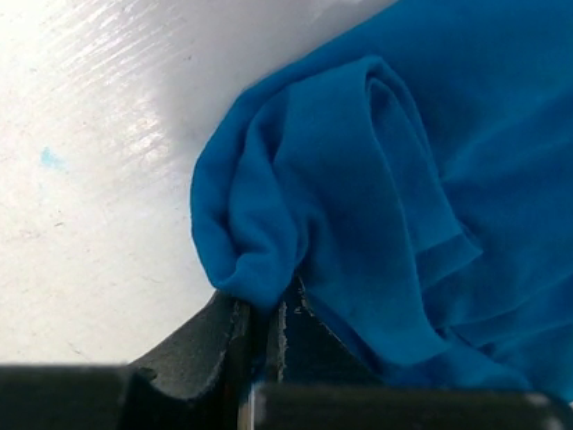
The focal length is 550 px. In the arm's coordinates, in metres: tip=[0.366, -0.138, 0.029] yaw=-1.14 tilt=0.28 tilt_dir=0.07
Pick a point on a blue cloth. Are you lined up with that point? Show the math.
Blue cloth: at (490, 179)
Where the gripper would land: (267, 234)
Offset right in the image ≈ 0.063 m
Offset up in the image ≈ 0.018 m
Image right, in the arm's axes = (cos(yaw), sin(yaw)) = (cos(-1.14), sin(-1.14)) = (0.418, -0.909)
Image up, in the arm's axes = (-sin(yaw), cos(yaw)) = (0.909, 0.418)
Move = offset right * image right + offset up * image up = 0.063 * (0.418, -0.909) + 0.018 * (0.909, 0.418) = (0.043, -0.050) m
Target = tip + move = (0.366, -0.138) + (0.043, -0.050) = (0.409, -0.188) m
Length of the move = sqrt(0.043^2 + (-0.050)^2) = 0.066 m
Lined up (within 0.02 m)? 0.066 >= 0.02, so no
